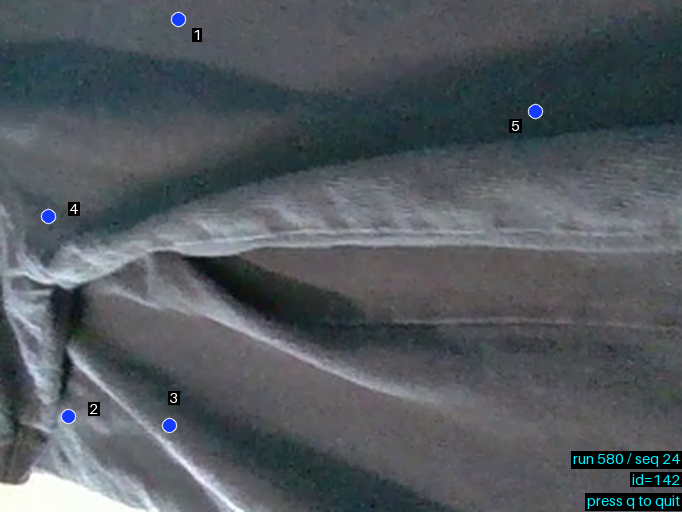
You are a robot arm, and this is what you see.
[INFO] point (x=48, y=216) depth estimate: 0.290 m
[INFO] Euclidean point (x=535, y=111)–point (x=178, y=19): 0.122 m
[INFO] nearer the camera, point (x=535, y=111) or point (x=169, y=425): point (x=535, y=111)
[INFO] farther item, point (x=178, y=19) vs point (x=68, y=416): point (x=68, y=416)
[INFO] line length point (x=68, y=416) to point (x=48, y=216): 0.079 m
